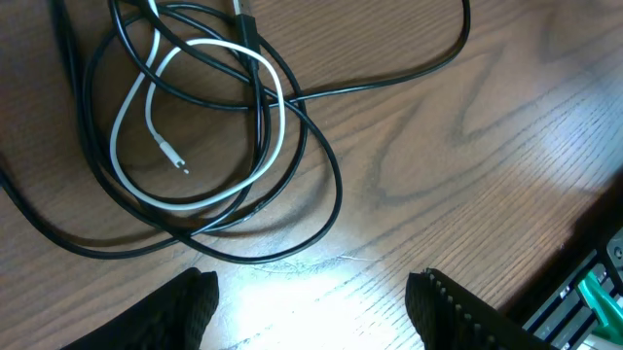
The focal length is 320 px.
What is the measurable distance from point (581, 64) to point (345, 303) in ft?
1.14

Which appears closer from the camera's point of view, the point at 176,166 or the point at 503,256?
the point at 176,166

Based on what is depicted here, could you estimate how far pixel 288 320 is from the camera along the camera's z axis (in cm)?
22.7

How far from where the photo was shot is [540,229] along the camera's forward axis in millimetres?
303

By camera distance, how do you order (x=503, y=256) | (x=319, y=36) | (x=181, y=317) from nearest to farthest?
1. (x=181, y=317)
2. (x=319, y=36)
3. (x=503, y=256)

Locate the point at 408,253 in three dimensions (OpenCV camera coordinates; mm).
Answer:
(77, 64, 258)

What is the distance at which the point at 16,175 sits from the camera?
0.18m

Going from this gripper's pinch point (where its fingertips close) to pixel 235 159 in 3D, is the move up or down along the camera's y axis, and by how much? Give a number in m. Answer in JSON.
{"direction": "up", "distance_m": 0.045}

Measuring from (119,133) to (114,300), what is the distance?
0.345ft

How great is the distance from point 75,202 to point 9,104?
6.7 cm

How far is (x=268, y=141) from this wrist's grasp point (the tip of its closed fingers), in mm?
144

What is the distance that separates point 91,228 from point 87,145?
0.170 ft

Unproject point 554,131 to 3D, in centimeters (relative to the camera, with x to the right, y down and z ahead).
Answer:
(24.1, -4.4, 31.4)

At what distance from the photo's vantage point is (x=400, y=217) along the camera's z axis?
25.8cm

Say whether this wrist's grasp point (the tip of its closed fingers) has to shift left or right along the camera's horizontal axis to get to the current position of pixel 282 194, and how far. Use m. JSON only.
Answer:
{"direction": "left", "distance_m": 0.022}

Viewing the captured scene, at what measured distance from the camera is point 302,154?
9.20 inches

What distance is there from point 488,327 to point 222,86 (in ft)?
0.68

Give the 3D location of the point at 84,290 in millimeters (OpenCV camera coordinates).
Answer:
(-140, 70, 191)

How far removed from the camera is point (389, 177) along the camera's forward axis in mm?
256

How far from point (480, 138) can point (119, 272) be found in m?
0.30

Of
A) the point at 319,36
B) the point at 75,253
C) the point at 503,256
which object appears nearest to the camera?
the point at 75,253

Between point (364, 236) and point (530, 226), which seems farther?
point (530, 226)

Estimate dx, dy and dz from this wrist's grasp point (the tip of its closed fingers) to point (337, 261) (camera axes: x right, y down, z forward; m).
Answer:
(0.018, 0.031, 0.145)

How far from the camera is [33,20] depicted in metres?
0.19

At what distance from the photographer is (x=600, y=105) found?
13.23 inches

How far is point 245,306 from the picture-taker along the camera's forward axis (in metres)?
0.22

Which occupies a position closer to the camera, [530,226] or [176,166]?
[176,166]
